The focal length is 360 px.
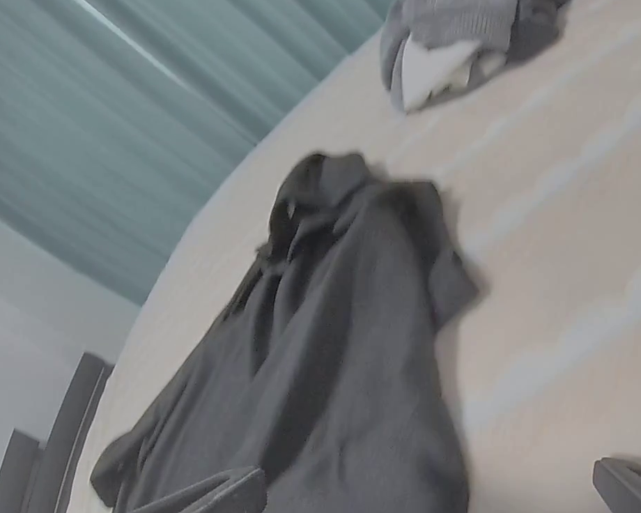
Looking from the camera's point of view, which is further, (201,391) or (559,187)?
(201,391)

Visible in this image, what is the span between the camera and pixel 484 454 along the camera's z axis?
9.8 centimetres

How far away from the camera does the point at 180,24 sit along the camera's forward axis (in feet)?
4.569

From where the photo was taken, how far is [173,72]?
5.031 feet

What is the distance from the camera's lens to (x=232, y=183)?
3.927 feet

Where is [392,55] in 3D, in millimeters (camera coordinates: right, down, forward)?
(69, -222, 368)

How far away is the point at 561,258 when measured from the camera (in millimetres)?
116

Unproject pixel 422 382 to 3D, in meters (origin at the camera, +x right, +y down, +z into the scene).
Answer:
(0.039, 0.050, 0.134)

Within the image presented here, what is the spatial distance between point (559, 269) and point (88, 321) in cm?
282.5

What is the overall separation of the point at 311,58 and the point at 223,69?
1.257ft

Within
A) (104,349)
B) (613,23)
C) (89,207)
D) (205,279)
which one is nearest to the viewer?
(613,23)

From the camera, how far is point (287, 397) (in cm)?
17.1

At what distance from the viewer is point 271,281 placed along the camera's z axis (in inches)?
11.41

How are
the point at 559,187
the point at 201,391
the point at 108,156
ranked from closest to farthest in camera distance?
the point at 559,187, the point at 201,391, the point at 108,156

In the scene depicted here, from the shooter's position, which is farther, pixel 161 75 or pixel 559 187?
pixel 161 75

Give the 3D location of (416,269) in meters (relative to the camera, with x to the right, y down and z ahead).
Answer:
(0.046, 0.006, 0.170)

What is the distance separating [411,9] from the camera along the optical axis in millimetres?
254

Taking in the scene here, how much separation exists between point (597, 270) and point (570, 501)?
7.8cm

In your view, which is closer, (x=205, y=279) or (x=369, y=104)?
(x=369, y=104)

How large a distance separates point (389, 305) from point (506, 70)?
21.6 centimetres

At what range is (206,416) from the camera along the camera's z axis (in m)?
0.287

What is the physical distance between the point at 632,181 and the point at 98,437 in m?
1.023

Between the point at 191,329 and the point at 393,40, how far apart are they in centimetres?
43.8
